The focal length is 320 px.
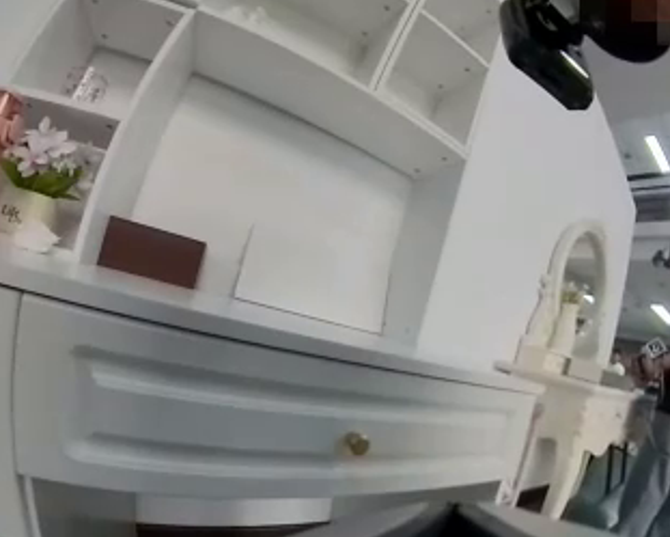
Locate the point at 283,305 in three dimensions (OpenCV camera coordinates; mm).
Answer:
(-135, 92, 863)

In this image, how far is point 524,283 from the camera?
1.185 m

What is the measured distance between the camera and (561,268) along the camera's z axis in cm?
123.1

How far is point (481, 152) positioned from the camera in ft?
3.572

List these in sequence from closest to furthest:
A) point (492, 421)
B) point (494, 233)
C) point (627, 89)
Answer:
point (492, 421)
point (494, 233)
point (627, 89)

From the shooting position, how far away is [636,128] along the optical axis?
144.57 inches

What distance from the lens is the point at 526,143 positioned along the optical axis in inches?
46.85

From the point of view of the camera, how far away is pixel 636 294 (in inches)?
149.69

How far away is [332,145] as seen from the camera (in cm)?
94.5

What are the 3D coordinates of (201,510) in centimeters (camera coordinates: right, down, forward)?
(-41.3, 62.2, 75.3)

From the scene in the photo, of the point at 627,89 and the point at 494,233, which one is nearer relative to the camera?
the point at 494,233

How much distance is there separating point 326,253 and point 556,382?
85.0 centimetres

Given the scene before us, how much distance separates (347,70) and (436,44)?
0.858ft

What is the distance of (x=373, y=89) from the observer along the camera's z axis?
0.718 meters

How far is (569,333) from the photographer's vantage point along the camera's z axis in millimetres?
1153

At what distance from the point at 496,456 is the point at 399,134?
2.528ft

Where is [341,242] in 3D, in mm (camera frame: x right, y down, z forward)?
(17, -73, 937)

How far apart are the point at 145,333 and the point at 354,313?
0.718 m

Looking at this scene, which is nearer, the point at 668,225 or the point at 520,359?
the point at 520,359

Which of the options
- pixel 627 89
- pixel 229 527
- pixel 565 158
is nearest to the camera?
pixel 229 527

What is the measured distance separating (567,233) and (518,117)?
58.8 cm

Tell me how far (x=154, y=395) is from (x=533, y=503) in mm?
1974

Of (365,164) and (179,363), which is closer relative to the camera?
(179,363)
